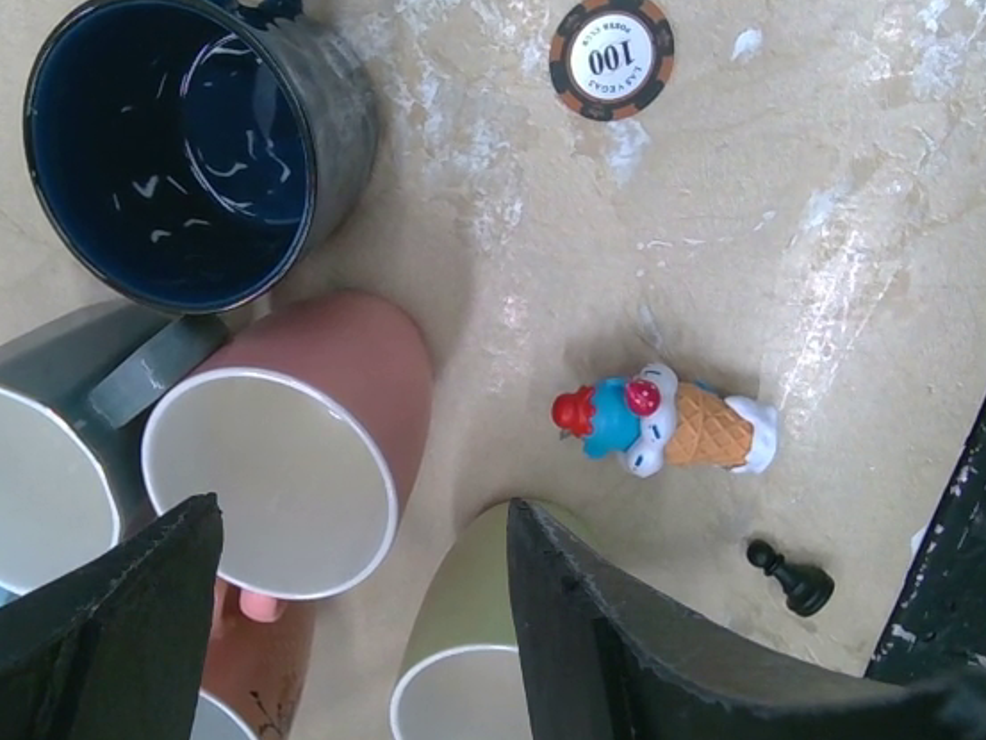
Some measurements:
If you stood facing the lens, would the grey mug at (11, 460) be on your right compared to the pink mug at (287, 460)?
A. no
B. yes
B
If the arm must approach the dark blue mug at (189, 139) from the side without crossing over the grey mug at (11, 460) in the image, should it come from the right or left?
A. left
B. right
B
Pushing the dark blue mug at (189, 139) leftward: does that bring it nearer the image centre?
A. yes
B. no
B
